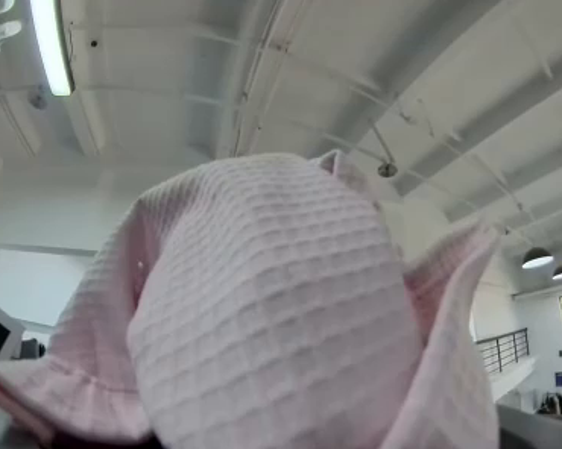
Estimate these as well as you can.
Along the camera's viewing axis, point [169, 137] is 2.57 meters out.
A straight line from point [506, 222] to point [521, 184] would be 1.50 meters long.
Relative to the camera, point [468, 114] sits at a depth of 2.19 meters.
